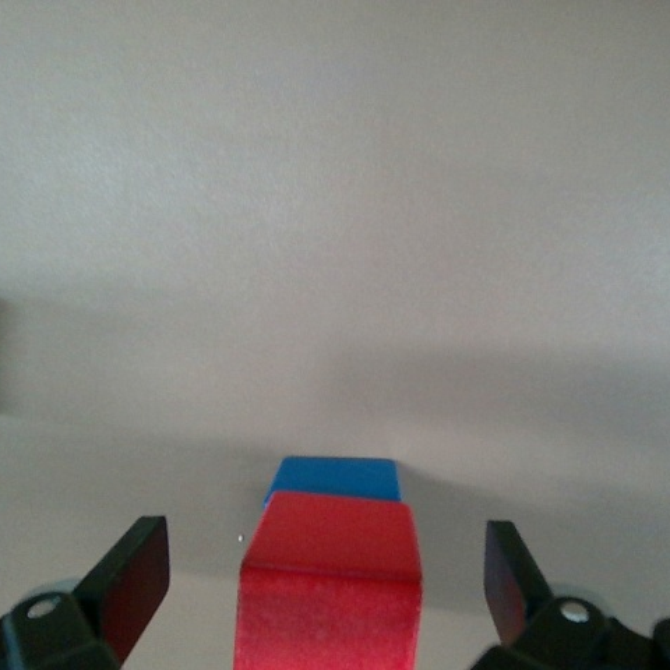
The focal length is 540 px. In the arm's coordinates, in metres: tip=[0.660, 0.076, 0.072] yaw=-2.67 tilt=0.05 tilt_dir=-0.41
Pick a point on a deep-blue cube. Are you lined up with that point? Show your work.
Deep-blue cube: pixel (334, 479)
Going straight down, the gripper lands at: (332, 533)
Error right in the image ~ -0.004 m
Error up in the image ~ -0.001 m
Image right, in the arm's axes = (cos(yaw), sin(yaw)) = (cos(-2.67), sin(-2.67)) = (-0.891, -0.454)
Image up, in the arm's axes = (-sin(yaw), cos(yaw)) = (0.454, -0.891)
Move = error right * image right + error up * image up = -0.004 * (-0.891, -0.454) + (-0.001) * (0.454, -0.891) = (0.003, 0.003) m
New position = tip + move = (0.660, 0.076) + (0.003, 0.003) = (0.663, 0.079) m
Length of the move = sqrt(0.003**2 + 0.003**2) = 0.004 m
Lined up (within 0.02 m)? 0.004 < 0.02, so yes
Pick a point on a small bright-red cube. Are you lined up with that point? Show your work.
Small bright-red cube: pixel (331, 585)
Going straight down, the gripper lands at: (332, 533)
Error right in the image ~ 0.001 m
Error up in the image ~ -0.006 m
Image right, in the arm's axes = (cos(yaw), sin(yaw)) = (cos(-2.67), sin(-2.67)) = (-0.891, -0.454)
Image up, in the arm's axes = (-sin(yaw), cos(yaw)) = (0.454, -0.891)
Move = error right * image right + error up * image up = 0.001 * (-0.891, -0.454) + (-0.006) * (0.454, -0.891) = (-0.004, 0.005) m
New position = tip + move = (0.660, 0.076) + (-0.004, 0.005) = (0.656, 0.081) m
Length of the move = sqrt((-0.004)**2 + 0.005**2) = 0.006 m
Lined up (within 0.02 m)? 0.006 < 0.02, so yes
